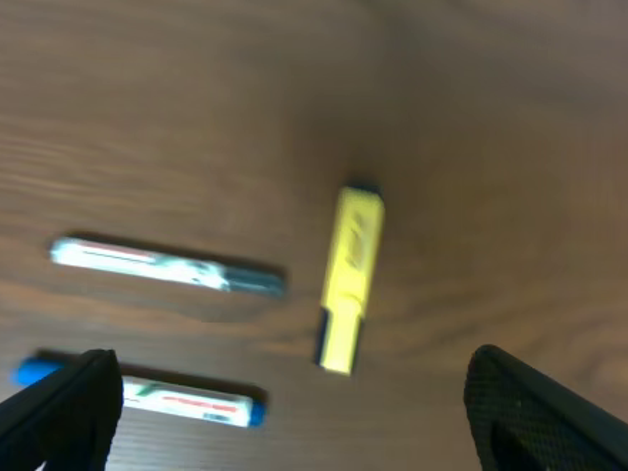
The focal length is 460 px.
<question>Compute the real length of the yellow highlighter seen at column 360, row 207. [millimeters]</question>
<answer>115 mm end to end.</answer>
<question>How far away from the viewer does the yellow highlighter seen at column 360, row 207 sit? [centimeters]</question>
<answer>29 cm from the camera.</answer>
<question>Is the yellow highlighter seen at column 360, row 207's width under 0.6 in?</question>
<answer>no</answer>
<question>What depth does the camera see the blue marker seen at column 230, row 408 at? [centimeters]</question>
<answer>That's 26 cm.</answer>
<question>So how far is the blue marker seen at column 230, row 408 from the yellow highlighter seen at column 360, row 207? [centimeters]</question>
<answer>Around 14 cm, point to point.</answer>
